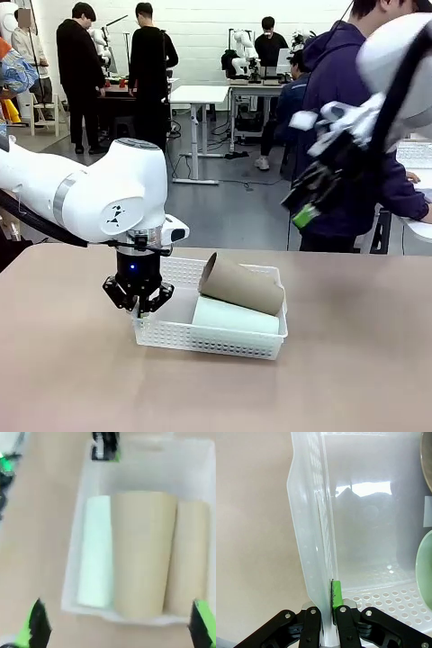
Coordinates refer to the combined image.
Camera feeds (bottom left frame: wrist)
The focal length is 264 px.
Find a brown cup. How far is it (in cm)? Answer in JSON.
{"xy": [144, 550], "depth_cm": 30.0}
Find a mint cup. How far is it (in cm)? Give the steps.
Position in the image: (98, 550)
Edge pixels: (94, 607), (98, 496)
Apparent span = sqrt((98 - 94)^2 + (607 - 496)^2) = 111 px
True span ≈ 15.6 cm
Distance = focal length * true span / apparent span = 264 * 15.6 / 111 = 37.1 cm
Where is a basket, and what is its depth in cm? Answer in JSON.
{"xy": [214, 489], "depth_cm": 36.8}
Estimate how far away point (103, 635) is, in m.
0.396
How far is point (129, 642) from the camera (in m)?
0.385
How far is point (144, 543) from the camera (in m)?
0.299
